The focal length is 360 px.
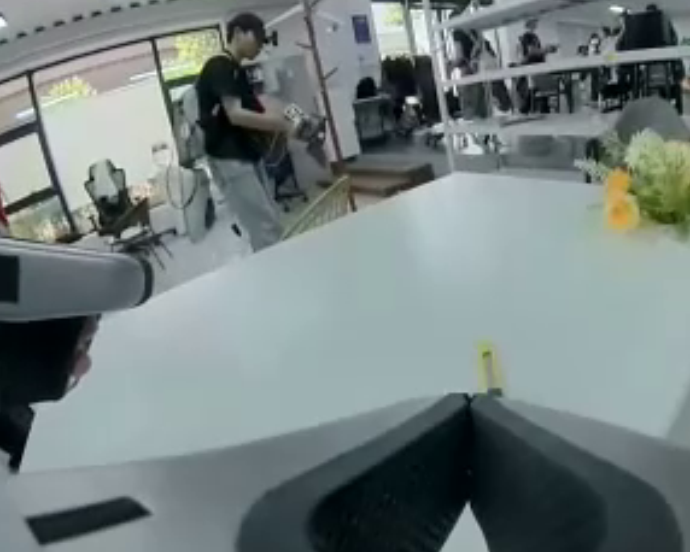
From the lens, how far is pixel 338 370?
310 mm

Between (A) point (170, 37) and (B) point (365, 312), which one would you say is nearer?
(B) point (365, 312)

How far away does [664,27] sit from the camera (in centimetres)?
206.7

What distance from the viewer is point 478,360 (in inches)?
10.17

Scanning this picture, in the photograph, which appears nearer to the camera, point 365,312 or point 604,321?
point 604,321

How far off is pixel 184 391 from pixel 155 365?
0.082 meters

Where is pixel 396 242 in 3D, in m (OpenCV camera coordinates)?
(0.071, -0.047, 0.518)

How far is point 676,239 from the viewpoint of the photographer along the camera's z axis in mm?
271

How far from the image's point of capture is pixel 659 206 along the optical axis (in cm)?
29.3

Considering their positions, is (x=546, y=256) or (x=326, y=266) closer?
(x=546, y=256)

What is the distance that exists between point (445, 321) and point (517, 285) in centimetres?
8.2

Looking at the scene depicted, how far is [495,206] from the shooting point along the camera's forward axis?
53.0 cm

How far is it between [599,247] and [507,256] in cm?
10.4

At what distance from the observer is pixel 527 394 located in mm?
212

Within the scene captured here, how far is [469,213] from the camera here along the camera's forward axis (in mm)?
539

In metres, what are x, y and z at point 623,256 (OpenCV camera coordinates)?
(0.271, -0.013, 0.290)

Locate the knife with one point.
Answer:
(486, 365)

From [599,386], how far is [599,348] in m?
0.039
